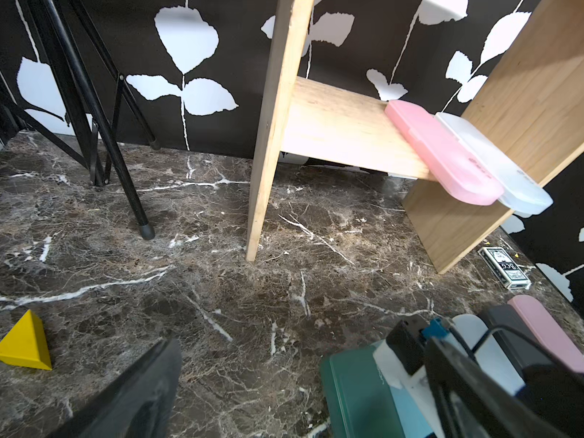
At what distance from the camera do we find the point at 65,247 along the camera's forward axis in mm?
353

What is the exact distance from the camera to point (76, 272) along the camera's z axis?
336mm

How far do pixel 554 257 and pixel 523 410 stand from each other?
2.826 ft

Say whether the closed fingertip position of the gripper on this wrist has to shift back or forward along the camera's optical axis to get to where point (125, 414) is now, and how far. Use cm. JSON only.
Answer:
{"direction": "back", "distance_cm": 2.9}

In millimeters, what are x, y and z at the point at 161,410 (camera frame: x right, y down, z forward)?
(-41, 58, 83)

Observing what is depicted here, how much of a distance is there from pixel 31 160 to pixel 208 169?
0.274m

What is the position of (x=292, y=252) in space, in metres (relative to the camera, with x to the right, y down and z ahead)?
(0.003, 0.055, 0.437)

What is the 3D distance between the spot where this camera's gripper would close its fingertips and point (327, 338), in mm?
282

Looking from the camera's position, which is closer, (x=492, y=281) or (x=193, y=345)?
(x=193, y=345)

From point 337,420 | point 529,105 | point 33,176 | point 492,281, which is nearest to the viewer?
point 337,420

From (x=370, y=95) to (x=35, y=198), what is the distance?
641mm

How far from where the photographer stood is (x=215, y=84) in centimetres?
49.6

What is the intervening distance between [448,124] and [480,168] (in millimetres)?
129

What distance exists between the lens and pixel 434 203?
513mm

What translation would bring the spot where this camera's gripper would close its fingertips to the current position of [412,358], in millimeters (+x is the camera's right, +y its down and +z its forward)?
(87, 52, 89)

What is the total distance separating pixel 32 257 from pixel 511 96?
718mm

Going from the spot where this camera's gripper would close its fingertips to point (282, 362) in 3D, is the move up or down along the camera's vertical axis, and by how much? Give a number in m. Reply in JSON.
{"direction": "down", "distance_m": 0.124}

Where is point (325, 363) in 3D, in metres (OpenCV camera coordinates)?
(0.039, 0.151, 0.277)

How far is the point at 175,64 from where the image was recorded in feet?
1.524

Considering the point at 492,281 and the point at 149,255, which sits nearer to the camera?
the point at 149,255

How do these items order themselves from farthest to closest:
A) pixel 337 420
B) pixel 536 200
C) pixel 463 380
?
pixel 536 200
pixel 337 420
pixel 463 380

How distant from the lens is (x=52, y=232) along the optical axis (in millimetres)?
363

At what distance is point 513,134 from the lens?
361 millimetres

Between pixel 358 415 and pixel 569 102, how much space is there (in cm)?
44.7

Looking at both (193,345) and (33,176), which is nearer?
(193,345)

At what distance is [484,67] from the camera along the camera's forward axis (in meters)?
0.545

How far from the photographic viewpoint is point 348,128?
12.27 inches
